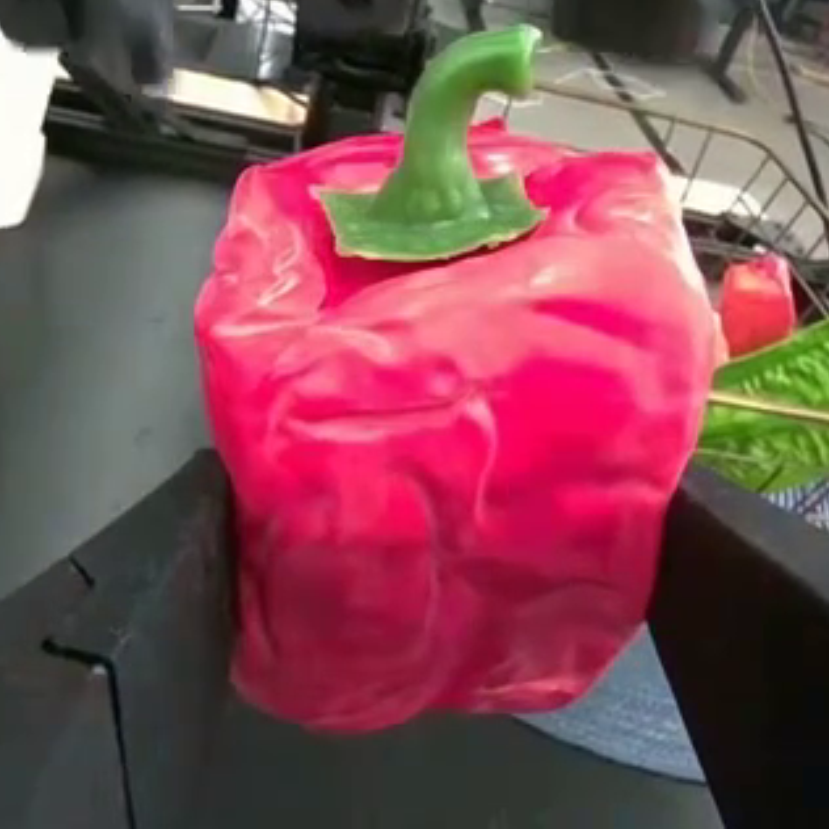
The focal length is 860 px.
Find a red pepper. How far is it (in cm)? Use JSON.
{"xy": [455, 400], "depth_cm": 8.3}
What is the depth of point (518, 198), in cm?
9.4
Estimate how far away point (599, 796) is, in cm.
28.8
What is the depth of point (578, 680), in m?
0.10
